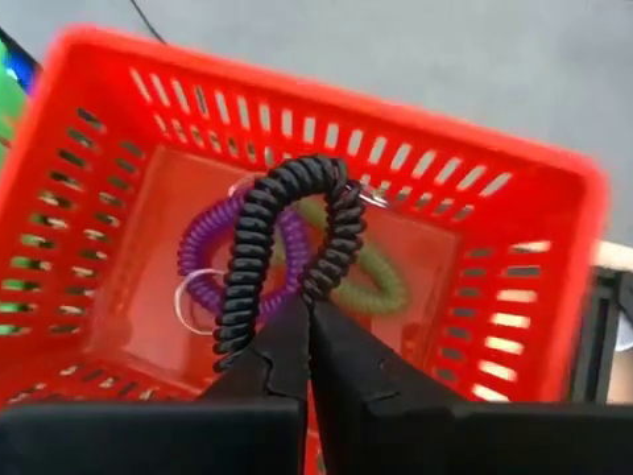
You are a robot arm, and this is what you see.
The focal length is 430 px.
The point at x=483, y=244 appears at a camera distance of 0.150 meters.
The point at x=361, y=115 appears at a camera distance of 0.114 meters.
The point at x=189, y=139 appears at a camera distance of 0.155 meters.
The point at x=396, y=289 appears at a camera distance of 0.153 meters.
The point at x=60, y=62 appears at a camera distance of 0.112 meters.
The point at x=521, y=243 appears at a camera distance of 0.130 meters.
